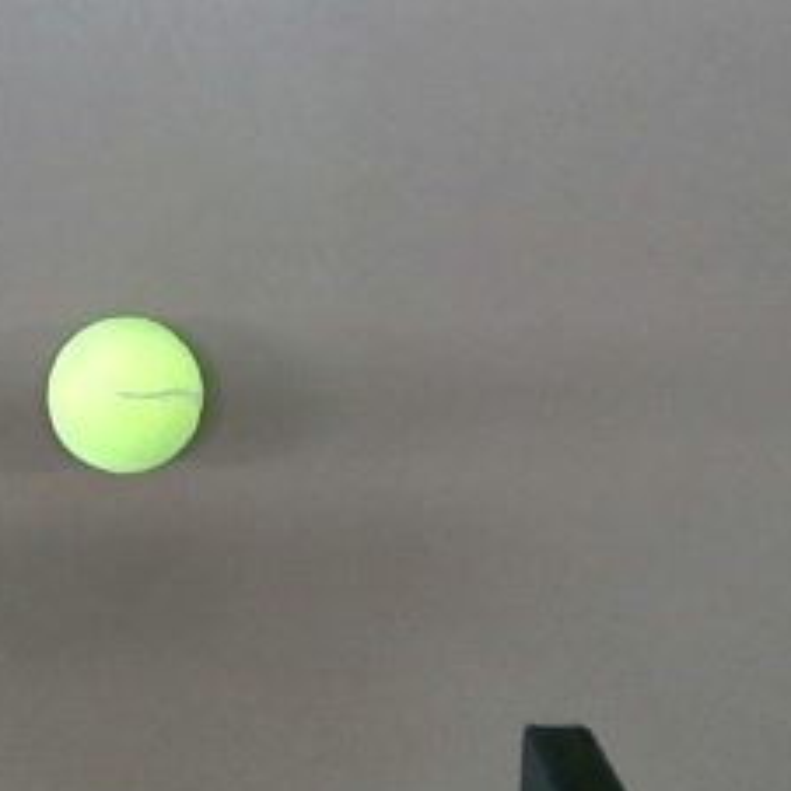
the tennis ball broader than 4 cm
Yes or no?
=> Yes.
